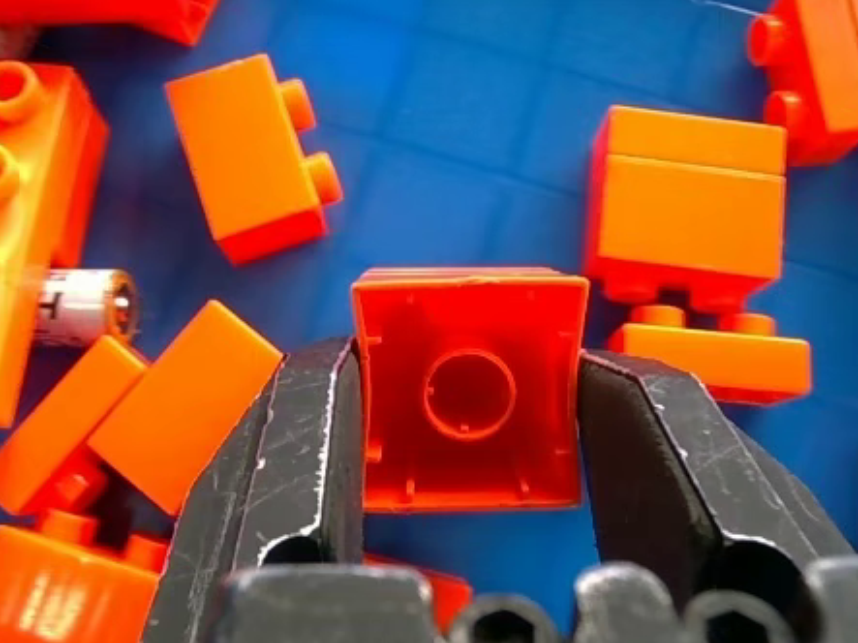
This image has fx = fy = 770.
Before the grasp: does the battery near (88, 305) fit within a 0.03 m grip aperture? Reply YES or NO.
YES
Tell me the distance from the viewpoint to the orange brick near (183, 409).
~11.6 cm
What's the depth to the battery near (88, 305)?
~11.9 cm
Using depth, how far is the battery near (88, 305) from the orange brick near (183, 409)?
~2.3 cm
